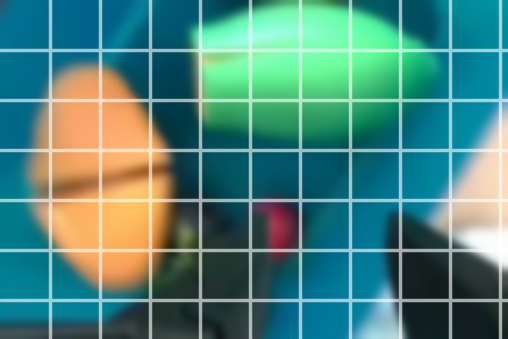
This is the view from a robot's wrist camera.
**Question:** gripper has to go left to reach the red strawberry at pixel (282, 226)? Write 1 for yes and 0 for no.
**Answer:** 1

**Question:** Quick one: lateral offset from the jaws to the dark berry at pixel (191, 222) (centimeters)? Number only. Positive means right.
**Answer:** -4.8

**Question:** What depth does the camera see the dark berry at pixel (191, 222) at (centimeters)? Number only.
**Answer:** 16.2

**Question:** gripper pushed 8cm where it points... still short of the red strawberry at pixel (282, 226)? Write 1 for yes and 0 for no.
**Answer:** 0

